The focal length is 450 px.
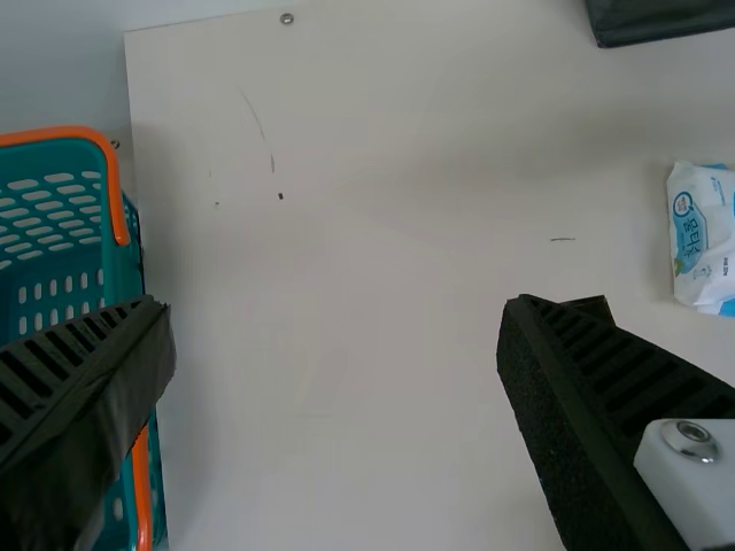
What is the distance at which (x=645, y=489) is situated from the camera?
0.206ft

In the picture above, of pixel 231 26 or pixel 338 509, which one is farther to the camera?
pixel 231 26

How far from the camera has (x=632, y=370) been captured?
8.4cm

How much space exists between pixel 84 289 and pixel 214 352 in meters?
0.266

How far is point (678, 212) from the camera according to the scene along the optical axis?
1.283ft

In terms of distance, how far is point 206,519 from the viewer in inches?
12.87

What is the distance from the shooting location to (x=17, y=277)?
1.707ft

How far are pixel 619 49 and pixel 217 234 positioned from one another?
17.69 inches

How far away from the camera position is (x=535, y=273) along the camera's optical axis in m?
0.389

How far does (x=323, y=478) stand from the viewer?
33.6 centimetres

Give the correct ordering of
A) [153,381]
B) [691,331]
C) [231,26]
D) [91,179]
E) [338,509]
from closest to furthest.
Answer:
1. [153,381]
2. [338,509]
3. [691,331]
4. [91,179]
5. [231,26]

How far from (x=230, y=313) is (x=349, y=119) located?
0.704 feet

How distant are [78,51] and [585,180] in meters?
0.528

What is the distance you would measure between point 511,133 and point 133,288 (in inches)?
14.37

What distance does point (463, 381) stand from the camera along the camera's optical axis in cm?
36.0

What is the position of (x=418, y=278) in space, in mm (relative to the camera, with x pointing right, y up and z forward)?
(44, -9, 386)

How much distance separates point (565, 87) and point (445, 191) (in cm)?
17.5

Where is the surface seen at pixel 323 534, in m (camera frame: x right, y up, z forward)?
(-0.032, -0.194, 0.325)

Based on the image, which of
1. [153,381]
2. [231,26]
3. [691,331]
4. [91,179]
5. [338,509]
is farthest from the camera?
[231,26]

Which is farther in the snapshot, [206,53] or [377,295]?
[206,53]

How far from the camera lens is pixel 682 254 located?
37.9 cm

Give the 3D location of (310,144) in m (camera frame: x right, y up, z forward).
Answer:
(-0.054, 0.118, 0.424)
